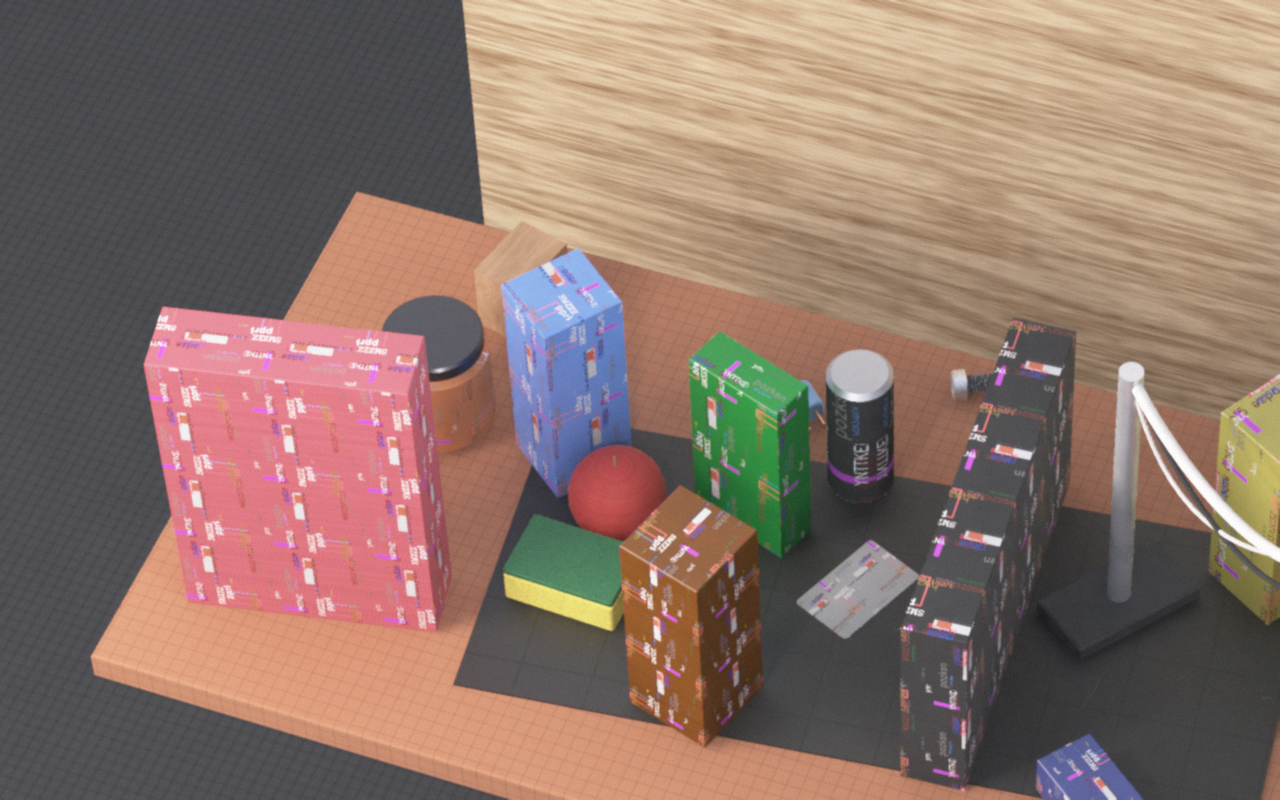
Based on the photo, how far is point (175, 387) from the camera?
358.7 cm

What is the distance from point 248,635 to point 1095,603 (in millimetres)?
662

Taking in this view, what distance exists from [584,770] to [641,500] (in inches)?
8.97

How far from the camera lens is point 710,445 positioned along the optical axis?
3.76 meters

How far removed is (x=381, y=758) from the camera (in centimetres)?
371.8

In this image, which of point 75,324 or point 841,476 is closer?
point 841,476

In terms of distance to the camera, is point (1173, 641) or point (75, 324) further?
point (75, 324)

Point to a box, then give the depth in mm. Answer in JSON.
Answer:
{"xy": [301, 467], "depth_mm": 3634}

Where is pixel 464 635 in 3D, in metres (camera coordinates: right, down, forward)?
(-0.137, 0.184, 3.763)

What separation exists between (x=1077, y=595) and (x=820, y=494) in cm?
23.1

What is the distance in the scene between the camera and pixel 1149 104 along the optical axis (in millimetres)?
4007

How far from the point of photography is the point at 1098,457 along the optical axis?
12.639 feet

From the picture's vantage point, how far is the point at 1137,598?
3738mm

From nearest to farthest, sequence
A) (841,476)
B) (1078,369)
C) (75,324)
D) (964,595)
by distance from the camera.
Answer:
(964,595) → (841,476) → (1078,369) → (75,324)

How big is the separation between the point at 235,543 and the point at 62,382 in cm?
128.2

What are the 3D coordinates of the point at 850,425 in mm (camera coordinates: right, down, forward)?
(164, 20, 3752)

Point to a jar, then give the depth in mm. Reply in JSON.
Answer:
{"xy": [452, 366], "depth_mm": 3808}

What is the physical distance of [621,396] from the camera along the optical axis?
3.80 meters

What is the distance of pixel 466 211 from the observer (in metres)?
5.10
